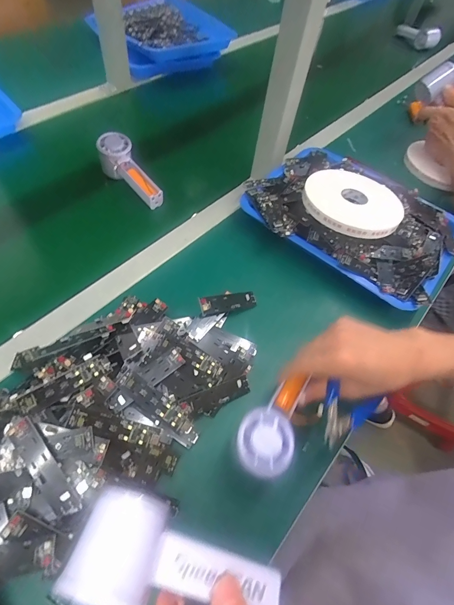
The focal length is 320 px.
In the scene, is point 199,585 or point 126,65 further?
point 126,65

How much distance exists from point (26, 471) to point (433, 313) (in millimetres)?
833

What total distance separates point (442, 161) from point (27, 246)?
39.84 inches

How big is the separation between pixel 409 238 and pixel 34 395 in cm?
56.0

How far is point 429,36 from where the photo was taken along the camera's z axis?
3.695ft

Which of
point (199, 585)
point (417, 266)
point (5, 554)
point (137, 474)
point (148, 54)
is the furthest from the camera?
point (148, 54)

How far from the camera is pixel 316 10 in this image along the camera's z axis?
40.7cm

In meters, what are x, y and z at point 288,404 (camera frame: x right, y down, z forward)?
(0.068, 0.112, 0.356)

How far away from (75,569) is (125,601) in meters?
0.035

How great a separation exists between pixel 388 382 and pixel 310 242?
0.256 metres

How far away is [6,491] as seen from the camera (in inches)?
11.31

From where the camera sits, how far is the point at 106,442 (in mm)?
323

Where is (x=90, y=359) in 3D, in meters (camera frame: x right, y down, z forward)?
(-0.149, 0.062, 0.355)

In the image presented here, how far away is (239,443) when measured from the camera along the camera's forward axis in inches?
12.48

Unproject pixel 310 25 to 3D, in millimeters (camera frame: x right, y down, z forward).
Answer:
(108, -359, 421)

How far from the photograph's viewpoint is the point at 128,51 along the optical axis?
0.762 metres

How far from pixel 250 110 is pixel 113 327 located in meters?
0.411

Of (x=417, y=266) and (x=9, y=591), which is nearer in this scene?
(x=9, y=591)

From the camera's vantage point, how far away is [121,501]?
0.707 feet

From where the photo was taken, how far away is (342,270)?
0.488m

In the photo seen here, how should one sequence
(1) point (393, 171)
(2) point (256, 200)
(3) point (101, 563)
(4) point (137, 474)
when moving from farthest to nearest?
(1) point (393, 171), (2) point (256, 200), (4) point (137, 474), (3) point (101, 563)

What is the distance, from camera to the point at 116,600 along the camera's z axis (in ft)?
0.615

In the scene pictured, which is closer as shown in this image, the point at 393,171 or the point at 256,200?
the point at 256,200
